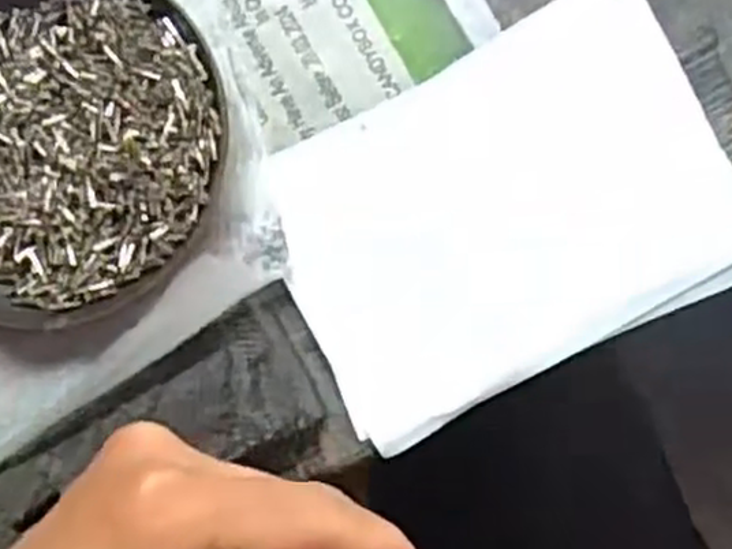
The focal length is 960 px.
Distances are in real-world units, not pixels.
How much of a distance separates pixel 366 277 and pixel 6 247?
117 mm

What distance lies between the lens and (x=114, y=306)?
29.7 centimetres

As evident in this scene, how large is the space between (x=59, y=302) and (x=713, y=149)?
0.671 feet

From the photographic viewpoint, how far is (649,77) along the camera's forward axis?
0.937ft

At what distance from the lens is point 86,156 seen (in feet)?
0.999

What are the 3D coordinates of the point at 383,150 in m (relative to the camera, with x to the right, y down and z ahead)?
(0.005, -0.039, 0.302)

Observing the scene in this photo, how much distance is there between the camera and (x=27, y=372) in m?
0.307

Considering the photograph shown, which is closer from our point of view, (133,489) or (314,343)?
(133,489)

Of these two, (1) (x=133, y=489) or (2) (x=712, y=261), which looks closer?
(1) (x=133, y=489)

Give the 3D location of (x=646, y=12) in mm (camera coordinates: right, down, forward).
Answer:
(84, -78, 288)

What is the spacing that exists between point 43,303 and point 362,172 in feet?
0.363

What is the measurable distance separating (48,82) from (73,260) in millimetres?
61

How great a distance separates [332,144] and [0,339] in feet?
0.412

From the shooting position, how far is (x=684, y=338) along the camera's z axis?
0.921 meters

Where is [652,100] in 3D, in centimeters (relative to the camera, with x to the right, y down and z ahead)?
(8.5, -5.2, 28.6)

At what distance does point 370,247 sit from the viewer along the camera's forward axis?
30.1cm

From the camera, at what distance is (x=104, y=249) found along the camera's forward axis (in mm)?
302

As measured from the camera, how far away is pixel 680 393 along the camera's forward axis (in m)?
0.928

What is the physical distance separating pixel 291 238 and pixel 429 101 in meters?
0.061

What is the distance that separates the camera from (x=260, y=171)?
1.007 feet
